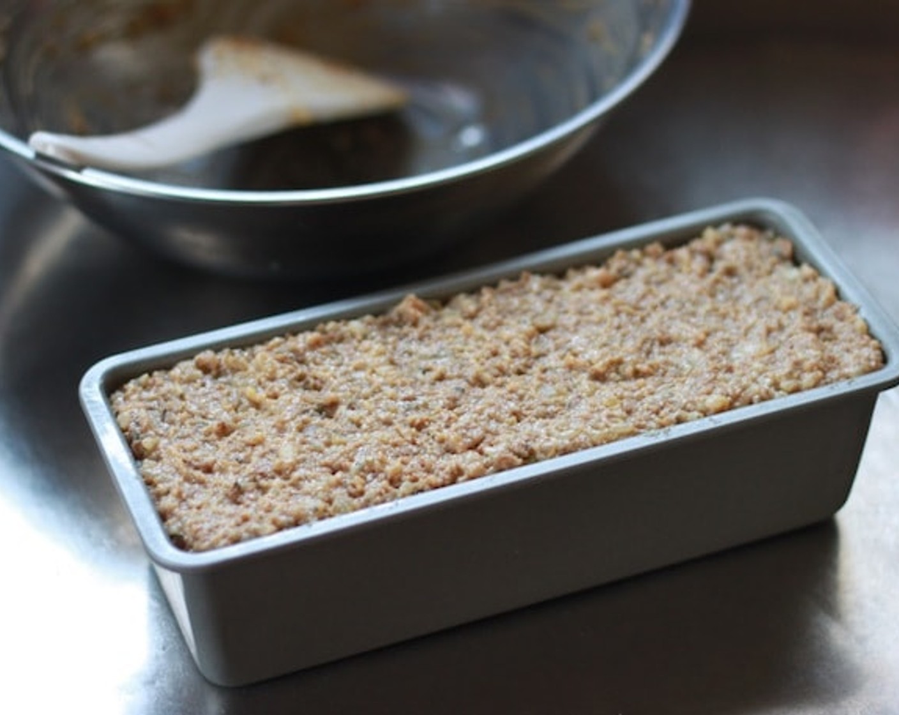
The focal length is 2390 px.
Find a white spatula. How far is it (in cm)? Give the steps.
Location: (234, 107)
Endpoints: (39, 153), (398, 88)
Apparent size = √((398 − 39)² + (153 − 88)²) = 365 px
True size ≈ 18.0 cm
Distance from the camera = focal length × true size / apparent size = 2390 × 18.0 / 365 = 117.9 cm
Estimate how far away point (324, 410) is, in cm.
98.4
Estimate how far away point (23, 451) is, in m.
1.076
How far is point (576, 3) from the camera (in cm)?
125.0
